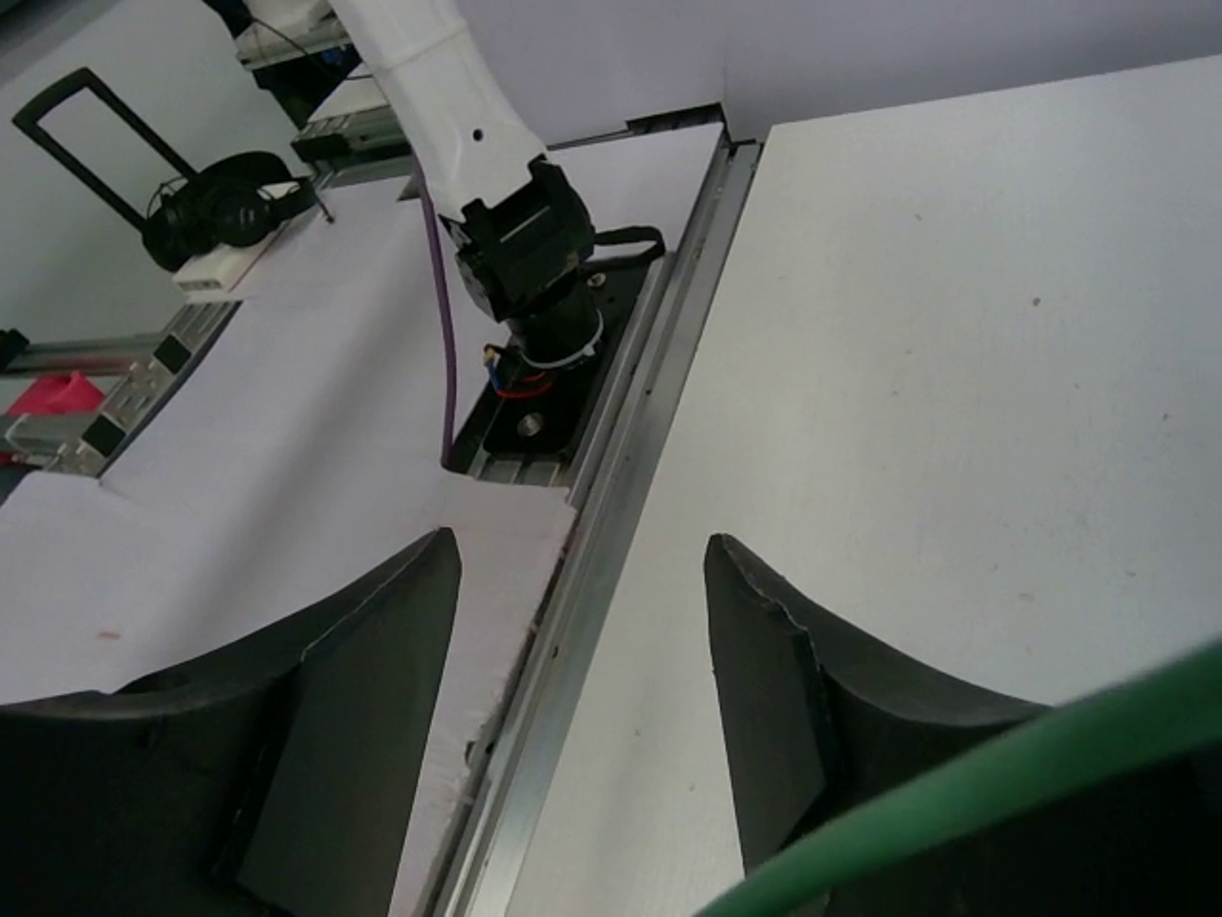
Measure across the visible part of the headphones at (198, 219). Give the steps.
Real size ≈ 18.4 cm
Edge pixels: (143, 244), (293, 177)
Size in the image = √((293 - 143)² + (244 - 177)²) = 164 px
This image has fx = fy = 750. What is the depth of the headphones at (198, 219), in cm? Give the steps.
Depth = focal length × real size / size in the image = 750 × 18.4 / 164 = 84.1 cm
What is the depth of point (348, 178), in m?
0.924
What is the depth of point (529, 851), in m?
0.345
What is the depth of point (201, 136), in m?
2.201
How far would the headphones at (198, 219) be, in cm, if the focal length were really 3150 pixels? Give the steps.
Depth = focal length × real size / size in the image = 3150 × 18.4 / 164 = 353.4 cm
